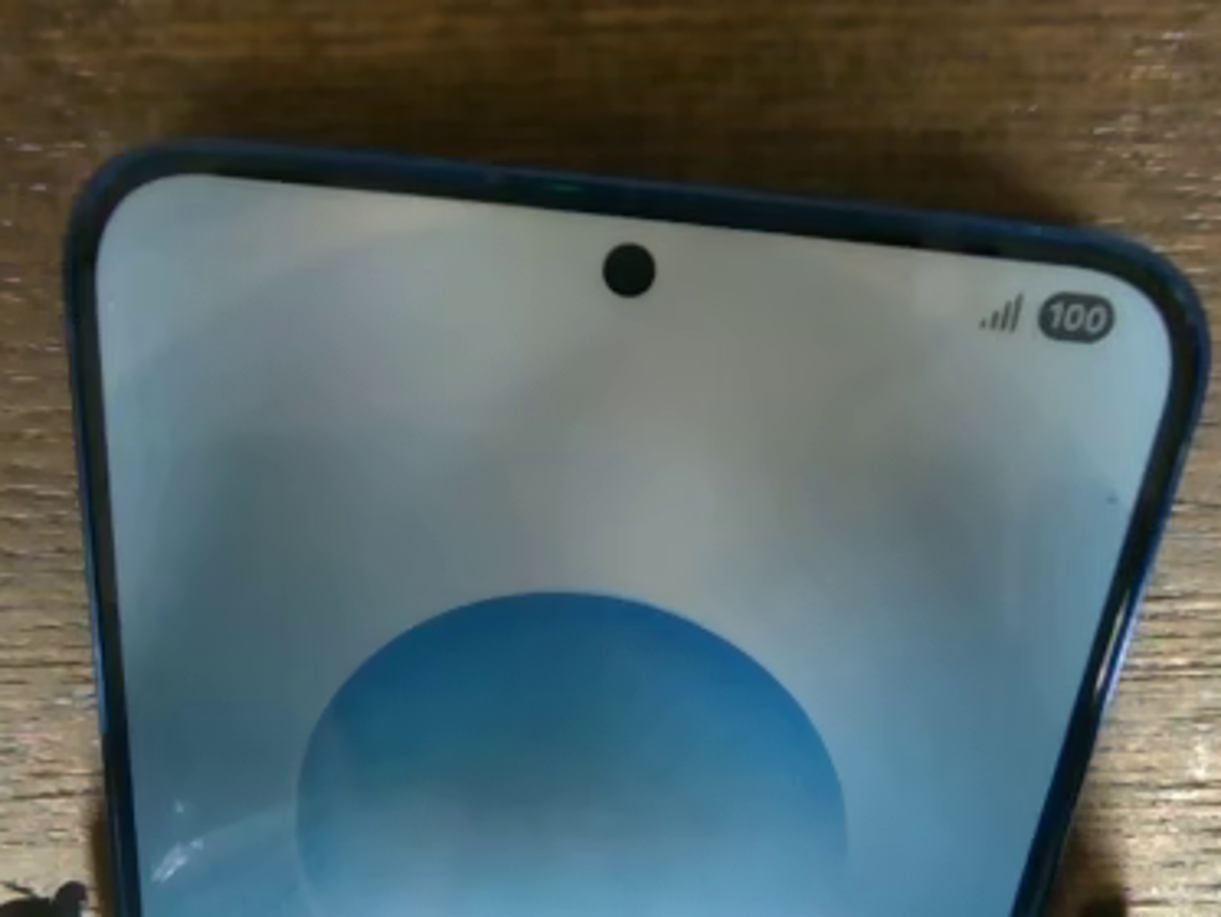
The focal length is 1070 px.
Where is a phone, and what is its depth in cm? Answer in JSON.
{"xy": [630, 489], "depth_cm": 7.5}
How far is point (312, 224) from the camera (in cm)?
7.0
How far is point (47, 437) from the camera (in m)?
0.085
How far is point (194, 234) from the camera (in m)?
0.070
